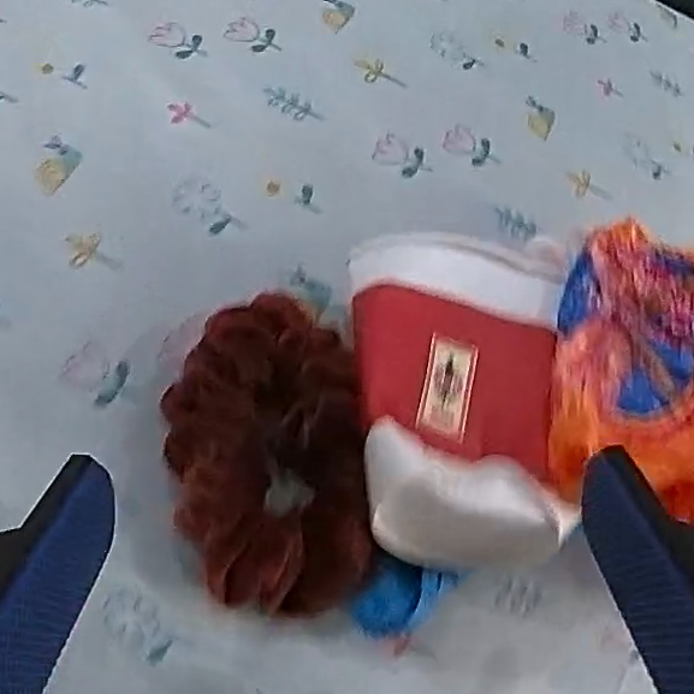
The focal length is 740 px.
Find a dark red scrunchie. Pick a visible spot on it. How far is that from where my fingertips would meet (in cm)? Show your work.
Where the fingertips would meet: at (341, 451), depth: about 13.1 cm
Dark red scrunchie: at (264, 401), depth: about 20.2 cm
Forward = object depth - fingertip depth = 20.2 - 13.1 = 7.1 cm
Right of the fingertips: about -2.2 cm
Down from the fingertips: about 0.5 cm
Distance = sqrt(forward^2 + right^2 + down^2) = sqrt(7.1^2 + (-2.2)^2 + 0.5^2) = 7.4 cm
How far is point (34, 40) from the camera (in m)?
0.260
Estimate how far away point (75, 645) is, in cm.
17.6
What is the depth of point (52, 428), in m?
0.202
